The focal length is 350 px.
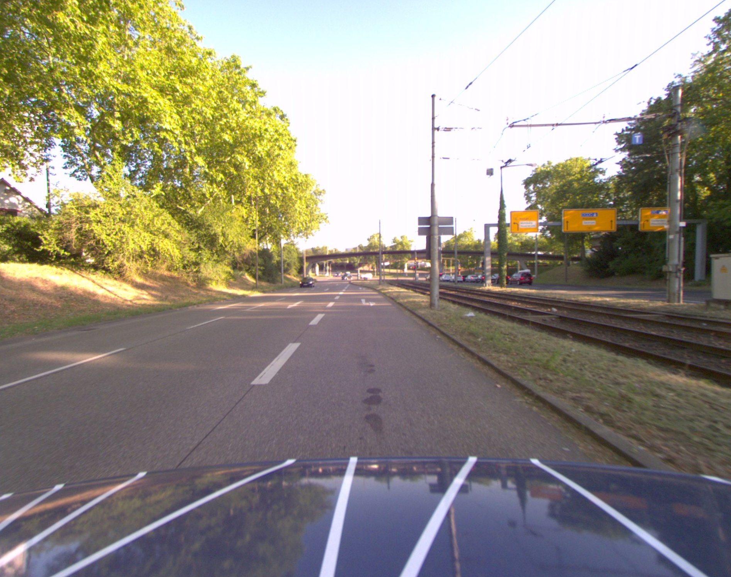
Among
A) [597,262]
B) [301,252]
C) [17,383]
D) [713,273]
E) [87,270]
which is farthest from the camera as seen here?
[301,252]

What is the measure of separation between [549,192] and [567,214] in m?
33.2

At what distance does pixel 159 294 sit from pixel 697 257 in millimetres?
43146

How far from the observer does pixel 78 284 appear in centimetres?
1742

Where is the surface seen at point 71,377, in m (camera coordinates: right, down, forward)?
(-5.20, 1.56, 6.05)

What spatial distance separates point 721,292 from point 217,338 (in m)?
15.7

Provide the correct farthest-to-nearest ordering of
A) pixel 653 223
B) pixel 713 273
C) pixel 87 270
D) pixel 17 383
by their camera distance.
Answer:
pixel 653 223 → pixel 87 270 → pixel 713 273 → pixel 17 383

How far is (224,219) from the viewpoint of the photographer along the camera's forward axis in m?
30.2

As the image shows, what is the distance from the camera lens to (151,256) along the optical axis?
79.7 feet

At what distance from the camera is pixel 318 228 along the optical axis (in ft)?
239

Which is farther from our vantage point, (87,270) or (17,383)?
(87,270)

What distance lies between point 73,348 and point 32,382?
3.31m

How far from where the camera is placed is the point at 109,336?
10359 mm

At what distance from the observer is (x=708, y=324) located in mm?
10222

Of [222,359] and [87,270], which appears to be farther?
[87,270]

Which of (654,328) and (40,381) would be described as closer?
(40,381)

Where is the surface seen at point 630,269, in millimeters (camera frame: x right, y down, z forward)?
(30849, -2236, 42269)

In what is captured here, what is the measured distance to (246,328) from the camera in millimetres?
11396

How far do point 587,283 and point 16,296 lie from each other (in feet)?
167

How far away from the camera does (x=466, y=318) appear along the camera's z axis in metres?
11.3

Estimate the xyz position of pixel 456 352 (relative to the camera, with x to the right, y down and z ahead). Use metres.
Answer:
(1.78, 1.28, 7.12)

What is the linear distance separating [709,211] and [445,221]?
32.5 meters

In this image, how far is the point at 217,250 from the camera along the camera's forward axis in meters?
30.6
